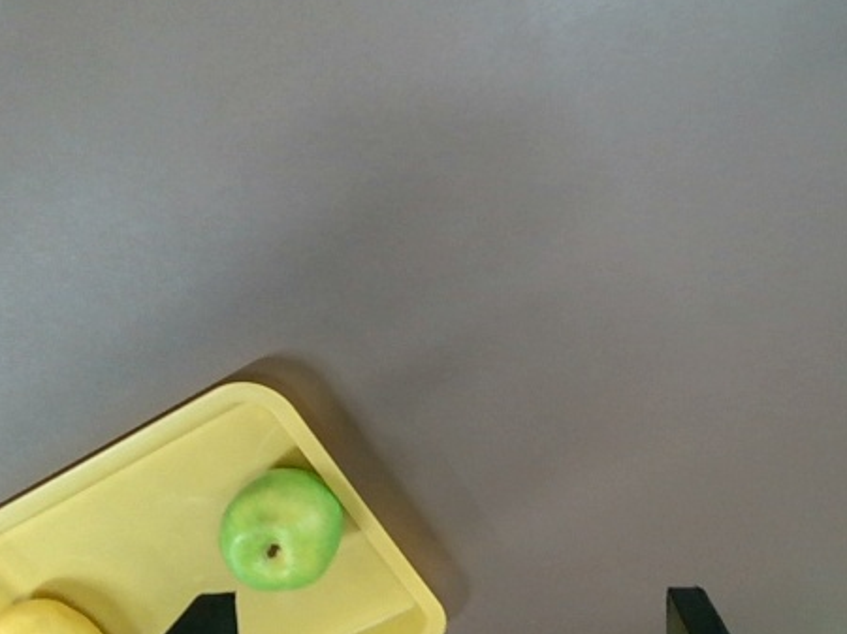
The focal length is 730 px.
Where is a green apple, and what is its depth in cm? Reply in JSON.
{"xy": [281, 525], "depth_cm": 47.8}
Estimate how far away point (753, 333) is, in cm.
50.1
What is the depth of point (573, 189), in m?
0.463
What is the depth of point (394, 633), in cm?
57.5
